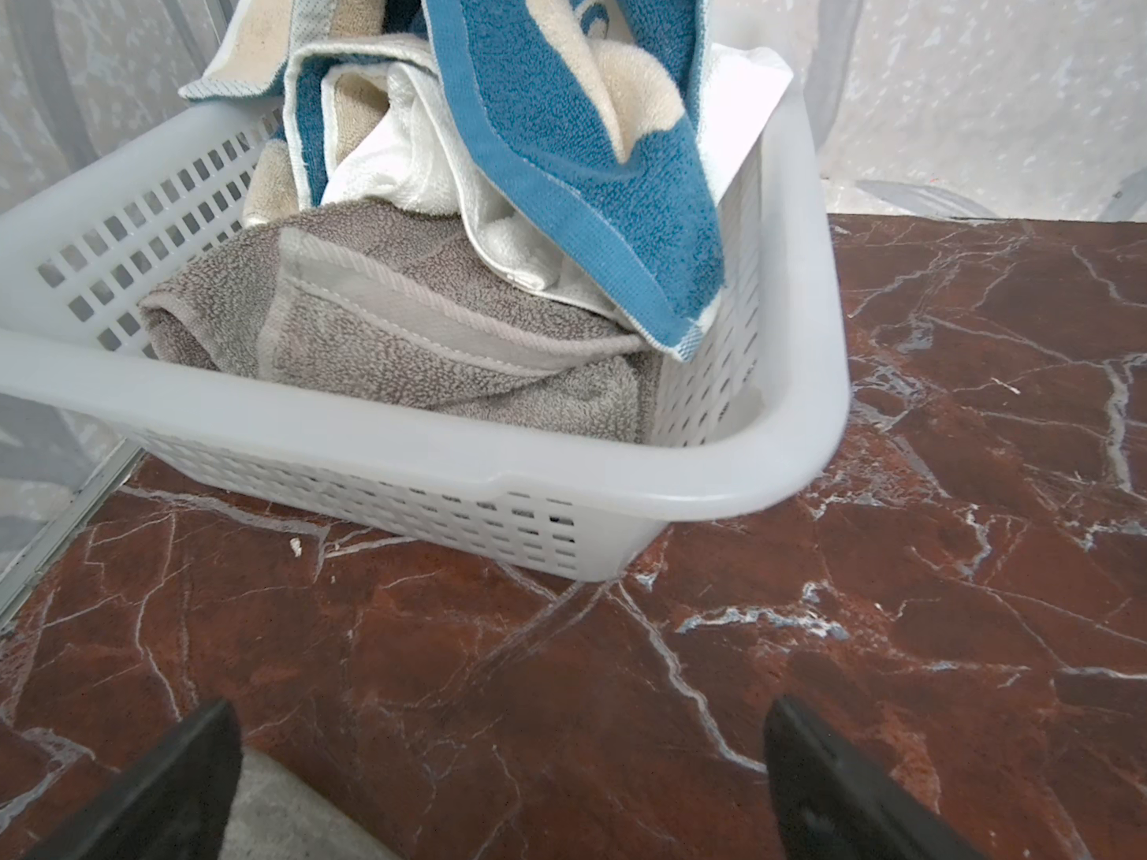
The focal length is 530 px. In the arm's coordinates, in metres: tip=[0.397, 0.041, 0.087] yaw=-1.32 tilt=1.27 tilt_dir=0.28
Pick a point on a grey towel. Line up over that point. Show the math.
Grey towel: pixel (348, 298)
Where the gripper would land: (517, 837)
Gap right in the image ≈ -0.041 m
Gap up in the image ≈ 0.102 m
Image right, in the arm's axes = (cos(yaw), sin(yaw)) = (cos(-1.32), sin(-1.32)) = (0.248, -0.969)
Image up, in the arm's axes = (-sin(yaw), cos(yaw)) = (0.969, 0.248)
Move = gap right · image right + gap up · image up = -0.041 · (0.248, -0.969) + 0.102 · (0.969, 0.248) = (0.089, 0.065) m
Target = tip + move = (0.397, 0.041) + (0.089, 0.065) = (0.486, 0.106) m
Length of the move = √(0.089² + 0.065²) = 0.110 m
Already lined up (within 0.02 m)? 0.110 ≥ 0.02, so no
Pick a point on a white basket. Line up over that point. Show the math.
White basket: pixel (17, 307)
Where the gripper would land: (517, 837)
Gap right in the image ≈ -0.161 m
Gap up in the image ≈ 0.123 m
Image right, in the arm's axes = (cos(yaw), sin(yaw)) = (cos(-1.32), sin(-1.32)) = (0.248, -0.969)
Image up, in the arm's axes = (-sin(yaw), cos(yaw)) = (0.969, 0.248)
Move = gap right · image right + gap up · image up = -0.161 · (0.248, -0.969) + 0.123 · (0.969, 0.248) = (0.079, 0.187) m
Target = tip + move = (0.397, 0.041) + (0.079, 0.187) = (0.476, 0.228) m
Length of the move = √(0.079² + 0.187²) = 0.203 m
Already lined up (within 0.02 m)? 0.203 ≥ 0.02, so no
